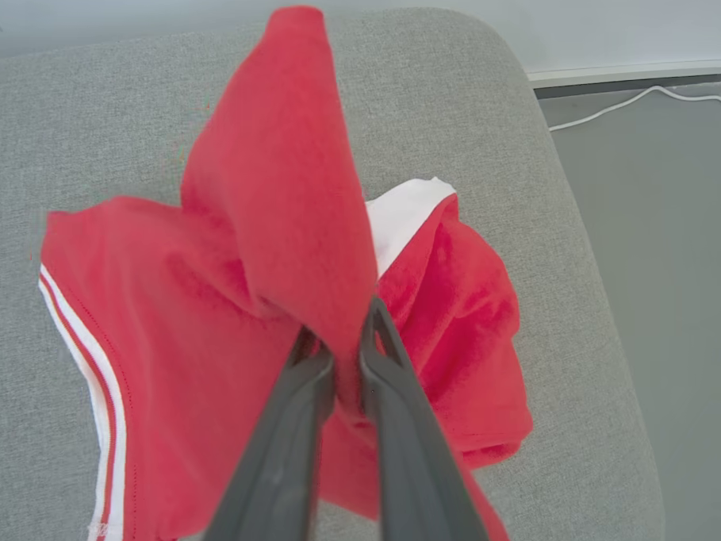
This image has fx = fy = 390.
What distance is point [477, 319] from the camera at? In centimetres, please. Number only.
21.5
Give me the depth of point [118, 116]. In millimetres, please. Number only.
250
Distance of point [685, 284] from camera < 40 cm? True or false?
False
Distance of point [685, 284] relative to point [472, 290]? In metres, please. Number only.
0.639
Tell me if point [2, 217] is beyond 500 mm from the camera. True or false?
False
